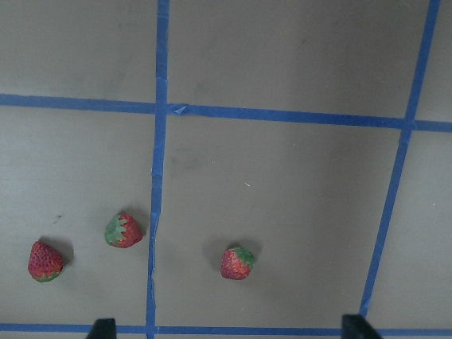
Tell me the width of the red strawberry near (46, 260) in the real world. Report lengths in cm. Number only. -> 3.1
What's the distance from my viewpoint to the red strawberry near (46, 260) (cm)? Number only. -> 34.6
